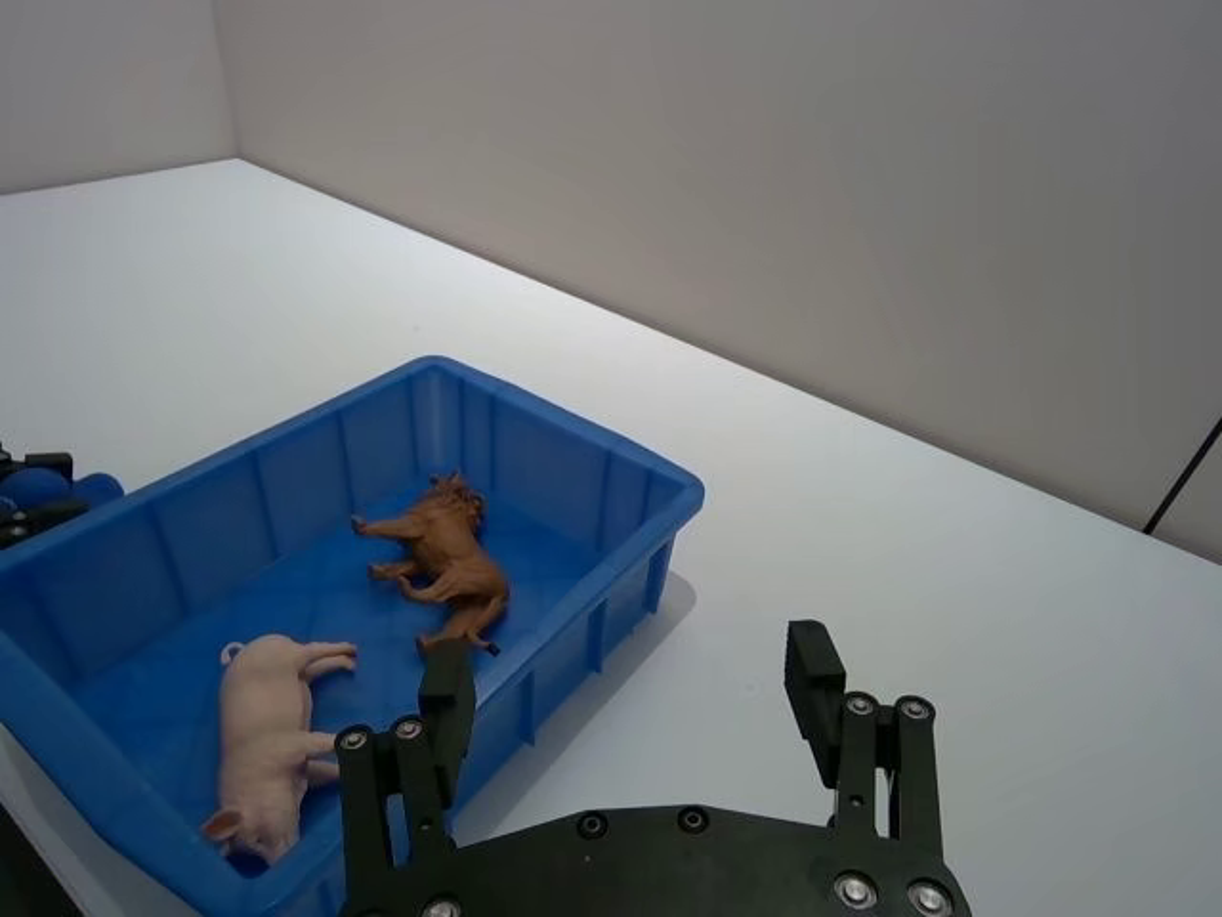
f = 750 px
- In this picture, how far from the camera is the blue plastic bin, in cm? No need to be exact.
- 31cm
